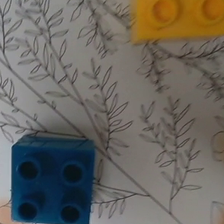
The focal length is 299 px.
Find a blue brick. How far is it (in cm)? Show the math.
Position in the image: (53, 180)
Endpoints: (11, 177), (93, 182)
Apparent size = √((93 − 11)² + (182 − 177)²) = 82 px
Real size ≈ 3.1 cm
Depth = focal length × real size ÷ apparent size = 299 × 3.1 ÷ 82 = 11.3 cm
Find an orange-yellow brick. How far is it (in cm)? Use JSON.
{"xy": [180, 1], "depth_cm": 9.9}
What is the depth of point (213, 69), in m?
0.12
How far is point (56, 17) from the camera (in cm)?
11.8
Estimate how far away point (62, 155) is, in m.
0.11
